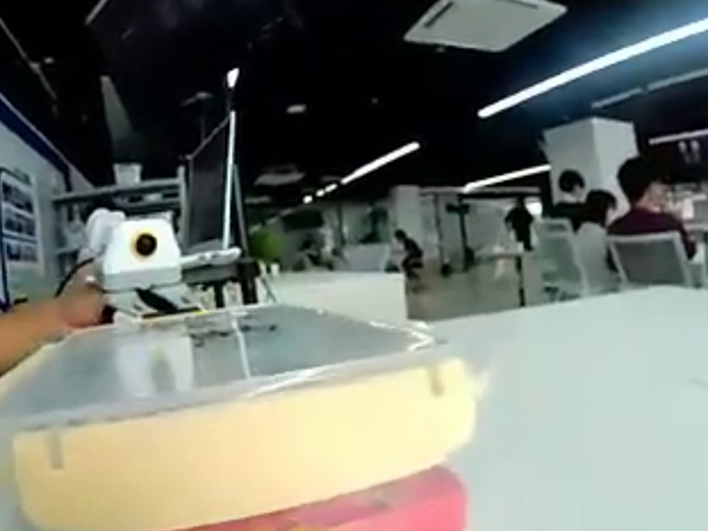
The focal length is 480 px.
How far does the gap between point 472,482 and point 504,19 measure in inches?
153.00

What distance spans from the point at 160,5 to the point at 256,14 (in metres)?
0.269

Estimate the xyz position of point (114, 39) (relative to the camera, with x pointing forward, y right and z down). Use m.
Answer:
(0.987, -0.555, -0.576)

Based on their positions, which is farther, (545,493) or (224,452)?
(545,493)

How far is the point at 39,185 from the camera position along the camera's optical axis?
13.179 ft

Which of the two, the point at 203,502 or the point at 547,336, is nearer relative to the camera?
the point at 203,502

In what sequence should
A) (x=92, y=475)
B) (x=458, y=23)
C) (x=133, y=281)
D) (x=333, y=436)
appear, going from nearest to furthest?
(x=92, y=475) → (x=333, y=436) → (x=133, y=281) → (x=458, y=23)

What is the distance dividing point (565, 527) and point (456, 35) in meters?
4.033

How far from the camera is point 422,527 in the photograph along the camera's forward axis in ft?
0.472

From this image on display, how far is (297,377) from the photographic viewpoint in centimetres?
13.3

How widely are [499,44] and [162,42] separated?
11.932 ft

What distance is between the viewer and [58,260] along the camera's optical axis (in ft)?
14.423

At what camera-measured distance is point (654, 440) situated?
0.243m

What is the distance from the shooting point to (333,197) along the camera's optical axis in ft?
17.443

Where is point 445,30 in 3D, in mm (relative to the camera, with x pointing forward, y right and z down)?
(3511, 787, -1879)

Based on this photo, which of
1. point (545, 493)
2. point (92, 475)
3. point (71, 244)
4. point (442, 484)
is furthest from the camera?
point (71, 244)

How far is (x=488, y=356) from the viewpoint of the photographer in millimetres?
513

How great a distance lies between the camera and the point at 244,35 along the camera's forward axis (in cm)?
80.4

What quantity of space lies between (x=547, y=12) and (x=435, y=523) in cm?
397.8

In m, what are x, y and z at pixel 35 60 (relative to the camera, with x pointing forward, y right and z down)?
(3.114, -2.537, -1.822)

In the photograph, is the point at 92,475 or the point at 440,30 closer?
the point at 92,475

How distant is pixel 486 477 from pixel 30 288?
14.180 feet

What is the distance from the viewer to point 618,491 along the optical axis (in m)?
0.198
